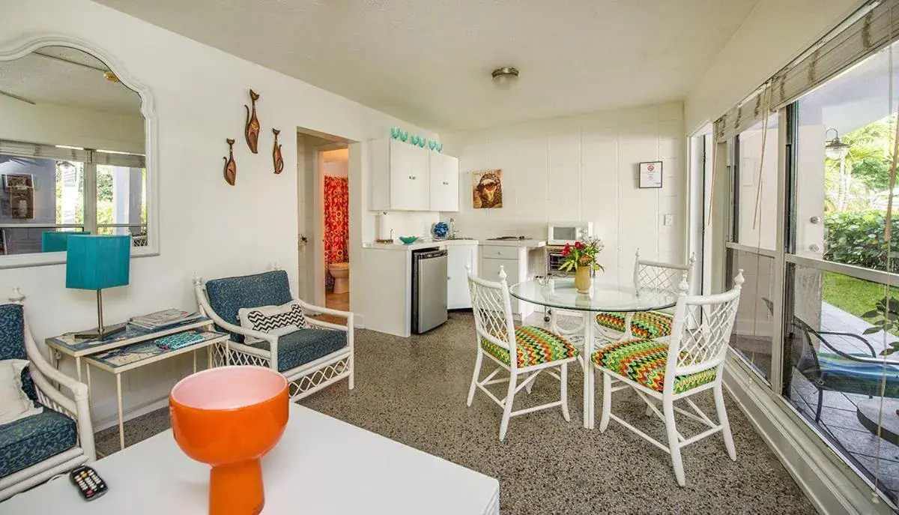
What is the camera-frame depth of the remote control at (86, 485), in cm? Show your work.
Edge pixels: (78, 467), (99, 497)
Actual size across the view: about 8.1 cm
Apparent size = sqrt((99 - 78)^2 + (497 - 467)^2) = 37 px
Focal length: about 400 px
Depth = focal length * actual size / apparent size = 400 * 8.1 / 37 = 87.6 cm
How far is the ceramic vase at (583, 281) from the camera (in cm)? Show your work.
Edge pixels: (583, 265), (583, 293)
Actual size across the view: about 18.0 cm
Apparent size = 293 - 265 = 28 px
Depth = focal length * actual size / apparent size = 400 * 18.0 / 28 = 257.1 cm
